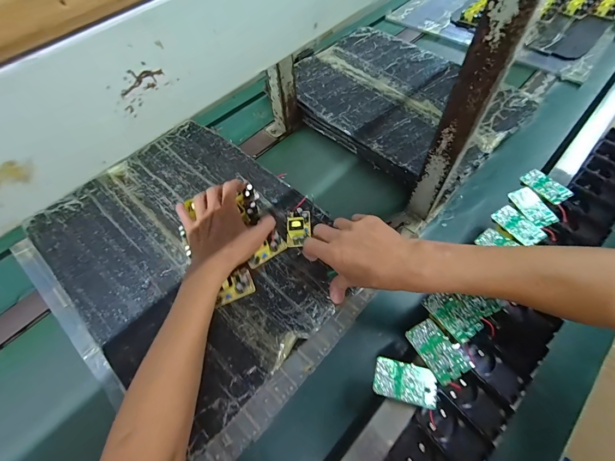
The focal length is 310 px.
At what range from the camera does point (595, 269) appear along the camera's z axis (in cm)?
27.3

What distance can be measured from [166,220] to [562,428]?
2.065ft

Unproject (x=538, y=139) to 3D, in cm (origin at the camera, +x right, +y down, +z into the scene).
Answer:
(48.5, -19.2, 64.7)

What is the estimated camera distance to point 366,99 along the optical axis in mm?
647

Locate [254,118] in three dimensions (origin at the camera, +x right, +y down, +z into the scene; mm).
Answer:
(-121, -257, 707)

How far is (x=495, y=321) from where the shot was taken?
38.6cm

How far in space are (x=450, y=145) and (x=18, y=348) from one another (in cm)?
74.2

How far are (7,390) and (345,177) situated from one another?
662 mm

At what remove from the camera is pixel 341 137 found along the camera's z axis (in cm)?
61.7

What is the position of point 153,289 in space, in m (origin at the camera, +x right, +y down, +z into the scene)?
(-0.227, 0.087, 0.455)

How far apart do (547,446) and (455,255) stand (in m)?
0.290

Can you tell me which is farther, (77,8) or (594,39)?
(594,39)

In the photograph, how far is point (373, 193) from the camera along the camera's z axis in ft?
1.914

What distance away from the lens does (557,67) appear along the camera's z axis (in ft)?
2.456

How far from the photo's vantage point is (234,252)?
0.410m

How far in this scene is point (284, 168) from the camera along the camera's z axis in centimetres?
64.3

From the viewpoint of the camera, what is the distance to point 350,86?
0.672 m

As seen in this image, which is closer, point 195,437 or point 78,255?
point 195,437

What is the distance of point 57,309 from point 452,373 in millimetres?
564

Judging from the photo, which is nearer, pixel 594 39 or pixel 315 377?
pixel 315 377

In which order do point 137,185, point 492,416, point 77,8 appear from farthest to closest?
point 137,185 → point 492,416 → point 77,8

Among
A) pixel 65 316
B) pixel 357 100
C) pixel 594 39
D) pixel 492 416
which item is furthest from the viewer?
pixel 594 39

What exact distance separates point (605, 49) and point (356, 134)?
2.426 feet
